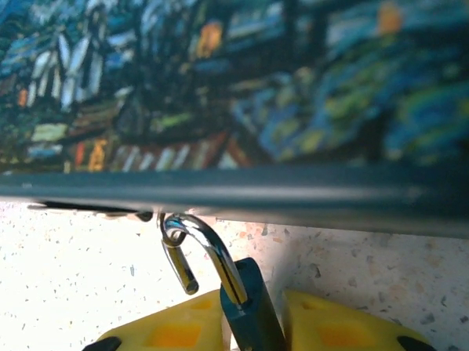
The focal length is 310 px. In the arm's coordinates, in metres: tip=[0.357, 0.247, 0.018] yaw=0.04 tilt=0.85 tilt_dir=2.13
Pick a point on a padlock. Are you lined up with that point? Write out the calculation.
Padlock: at (252, 325)
Where the gripper would land if lowered vertically: (268, 302)
Error right in the picture ≈ 0.011 m (as if seen from straight overhead; perspective puts the point's pixel left of the landing spot)
Error up in the picture ≈ -0.002 m
Picture right, in the arm's axes = (cos(yaw), sin(yaw)) = (cos(0.04), sin(0.04)) = (0.999, 0.040)
Picture up, in the arm's axes = (-sin(yaw), cos(yaw)) = (-0.040, 0.999)
Move = error right * picture right + error up * picture up = 0.011 * (0.999, 0.040) + (-0.002) * (-0.040, 0.999) = (0.011, -0.002) m
New position = tip + move = (0.357, 0.247) + (0.011, -0.002) = (0.368, 0.245) m
Length of the move = sqrt(0.011^2 + (-0.002)^2) = 0.011 m
Lined up (within 0.02 m)? 0.011 < 0.02, so yes
